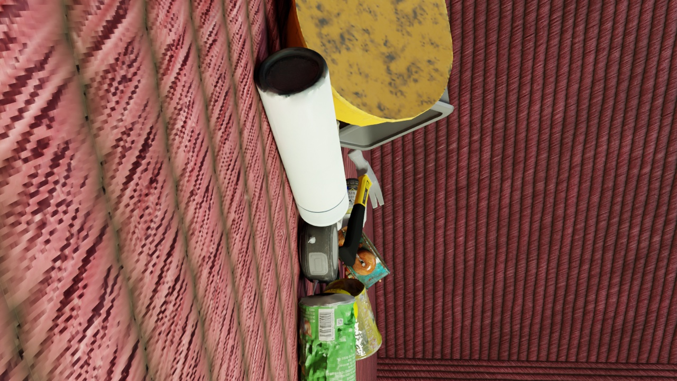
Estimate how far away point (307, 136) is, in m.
0.486
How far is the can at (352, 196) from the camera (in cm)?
104.6
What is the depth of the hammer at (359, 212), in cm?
93.3
